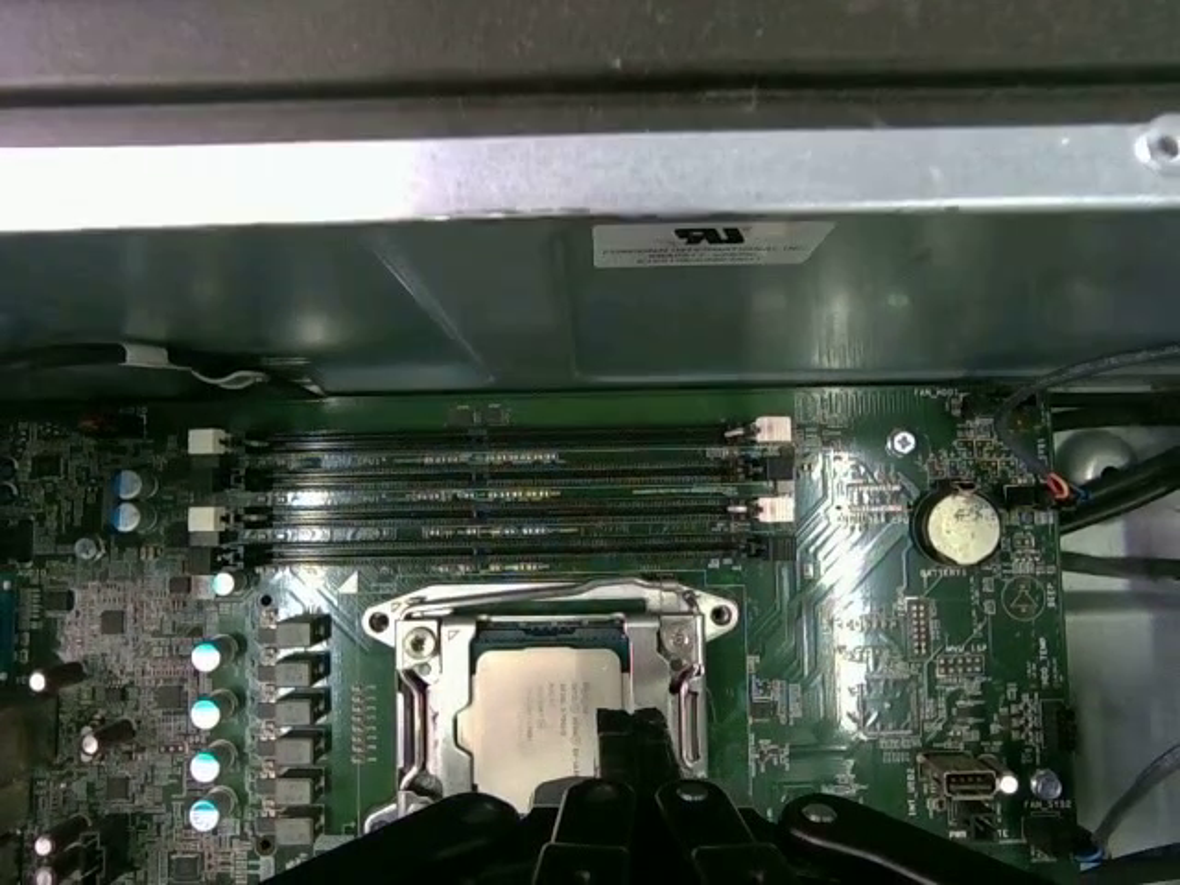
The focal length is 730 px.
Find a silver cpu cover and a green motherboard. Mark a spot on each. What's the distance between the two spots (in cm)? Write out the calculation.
Silver cpu cover: at (509, 668), depth ≈ 19.3 cm
Green motherboard: at (882, 662), depth ≈ 20.0 cm
Difference in the image plane ≈ 10.2 cm
Depth difference = 20.0 − 19.3 = 0.7 cm
Total distance = √(difference in the image plane² + depth difference²) = √(10.2² + 0.7²) = 10.2 cm
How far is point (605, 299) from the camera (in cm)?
12.2
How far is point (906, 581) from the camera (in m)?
0.202
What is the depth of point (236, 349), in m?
0.167
